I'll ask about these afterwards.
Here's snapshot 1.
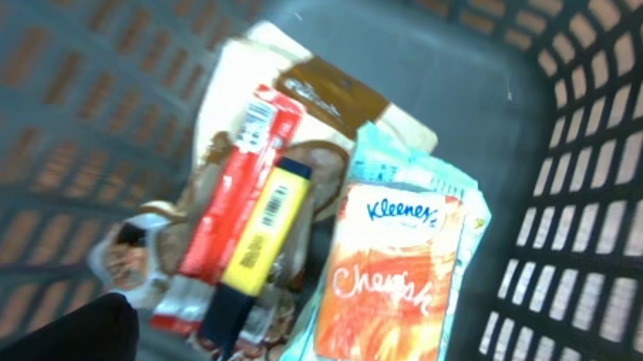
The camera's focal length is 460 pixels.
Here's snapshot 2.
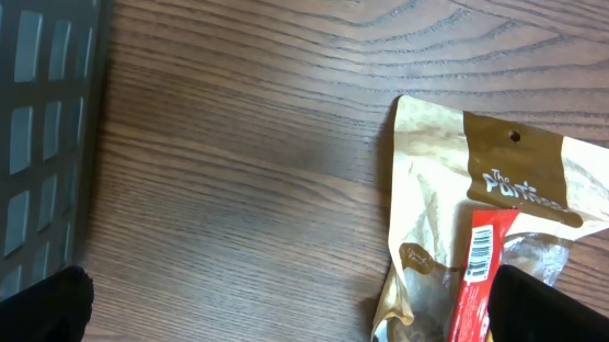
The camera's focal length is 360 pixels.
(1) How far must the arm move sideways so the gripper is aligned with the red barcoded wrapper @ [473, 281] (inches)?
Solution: right: 1.9
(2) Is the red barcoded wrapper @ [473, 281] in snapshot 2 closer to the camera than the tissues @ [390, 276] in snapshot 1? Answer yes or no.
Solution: yes
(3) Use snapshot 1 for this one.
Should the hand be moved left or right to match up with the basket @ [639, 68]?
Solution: right
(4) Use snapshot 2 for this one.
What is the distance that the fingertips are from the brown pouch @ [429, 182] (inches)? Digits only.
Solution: 5.8
